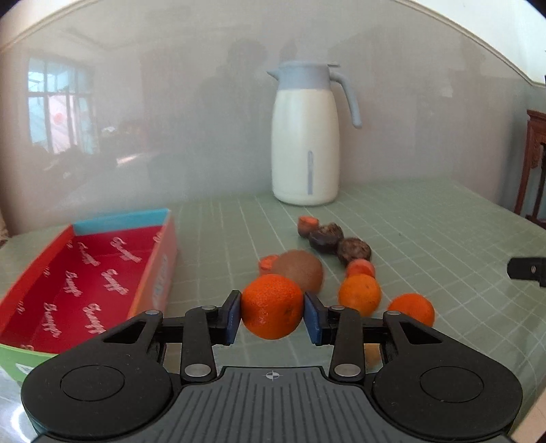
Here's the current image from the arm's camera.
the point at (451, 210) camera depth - 420 millimetres
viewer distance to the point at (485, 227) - 346 millimetres
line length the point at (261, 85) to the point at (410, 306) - 477 millimetres
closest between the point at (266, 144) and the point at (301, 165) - The point at (301, 165)
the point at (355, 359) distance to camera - 65 millimetres
